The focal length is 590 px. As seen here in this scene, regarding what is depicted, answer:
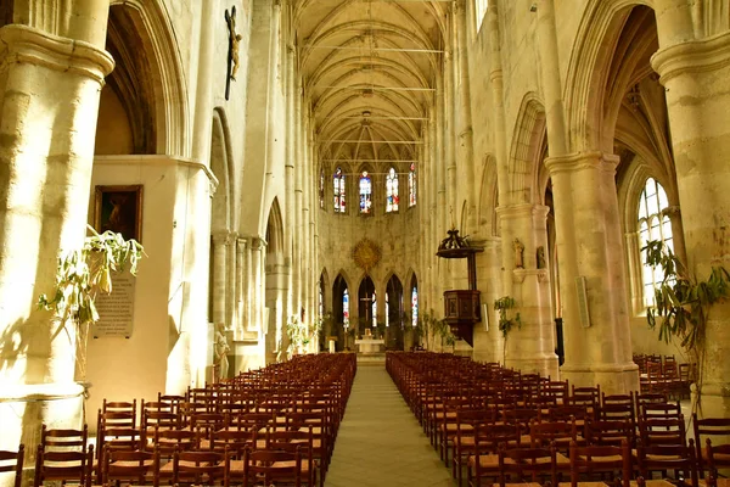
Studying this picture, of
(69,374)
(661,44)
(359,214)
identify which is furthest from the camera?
(359,214)

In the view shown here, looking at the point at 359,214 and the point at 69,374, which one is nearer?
the point at 69,374

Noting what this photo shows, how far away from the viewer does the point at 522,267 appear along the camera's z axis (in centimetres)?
1753

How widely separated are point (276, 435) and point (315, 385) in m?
6.16

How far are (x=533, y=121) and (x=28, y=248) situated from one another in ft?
47.0

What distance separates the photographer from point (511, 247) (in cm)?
1781

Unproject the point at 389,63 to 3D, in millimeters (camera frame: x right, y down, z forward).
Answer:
(1594, -11468, 37500)

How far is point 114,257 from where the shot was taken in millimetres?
7754

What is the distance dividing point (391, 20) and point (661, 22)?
27325 mm

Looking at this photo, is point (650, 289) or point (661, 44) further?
point (650, 289)

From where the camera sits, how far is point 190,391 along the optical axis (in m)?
10.4

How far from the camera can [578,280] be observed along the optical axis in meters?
12.3

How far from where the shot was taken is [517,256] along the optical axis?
17.6m

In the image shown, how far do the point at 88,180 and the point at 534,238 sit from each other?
44.2 ft

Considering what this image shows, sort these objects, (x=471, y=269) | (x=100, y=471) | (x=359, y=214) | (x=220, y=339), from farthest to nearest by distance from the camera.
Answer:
1. (x=359, y=214)
2. (x=471, y=269)
3. (x=220, y=339)
4. (x=100, y=471)

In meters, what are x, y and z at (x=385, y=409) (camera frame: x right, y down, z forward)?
(0.47, 3.93, 13.88)

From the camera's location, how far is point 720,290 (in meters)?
7.31

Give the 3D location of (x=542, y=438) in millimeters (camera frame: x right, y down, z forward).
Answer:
(1859, 2051, 6164)

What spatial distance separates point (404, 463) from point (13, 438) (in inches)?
183

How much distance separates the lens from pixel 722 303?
24.3ft

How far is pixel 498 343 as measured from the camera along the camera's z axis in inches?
817

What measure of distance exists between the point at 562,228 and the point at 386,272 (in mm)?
36204

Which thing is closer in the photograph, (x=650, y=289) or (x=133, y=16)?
(x=133, y=16)
